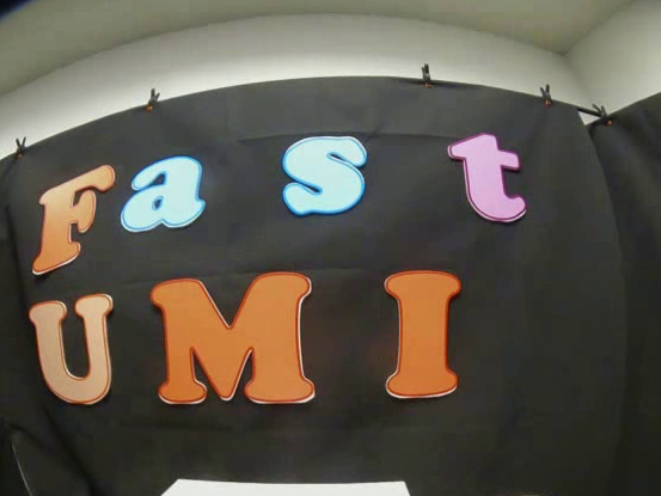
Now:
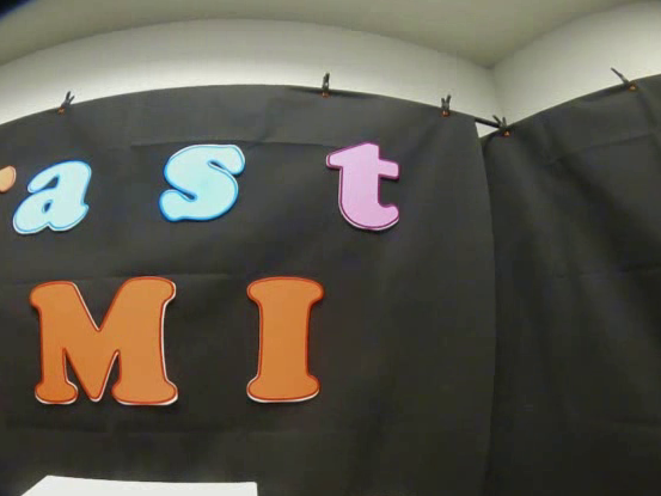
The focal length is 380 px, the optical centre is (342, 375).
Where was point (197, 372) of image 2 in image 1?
[333, 369]
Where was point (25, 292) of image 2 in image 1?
[145, 291]
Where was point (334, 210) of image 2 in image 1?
[462, 202]
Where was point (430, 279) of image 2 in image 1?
[561, 271]
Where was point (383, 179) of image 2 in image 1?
[505, 170]
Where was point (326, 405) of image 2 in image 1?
[464, 400]
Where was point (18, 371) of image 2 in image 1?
[139, 371]
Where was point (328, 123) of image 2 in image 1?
[438, 114]
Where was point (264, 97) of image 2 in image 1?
[370, 89]
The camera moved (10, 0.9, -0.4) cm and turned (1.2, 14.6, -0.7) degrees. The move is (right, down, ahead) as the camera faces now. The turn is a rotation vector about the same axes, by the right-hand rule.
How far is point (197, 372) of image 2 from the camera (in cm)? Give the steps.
Match in image 1: (333, 369)
Lens distortion: too large to triangulate
Depth ≈ 78.2 cm
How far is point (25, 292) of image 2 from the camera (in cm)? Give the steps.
Match in image 1: (145, 291)
Lens distortion: too large to triangulate
Depth ≈ 64.2 cm
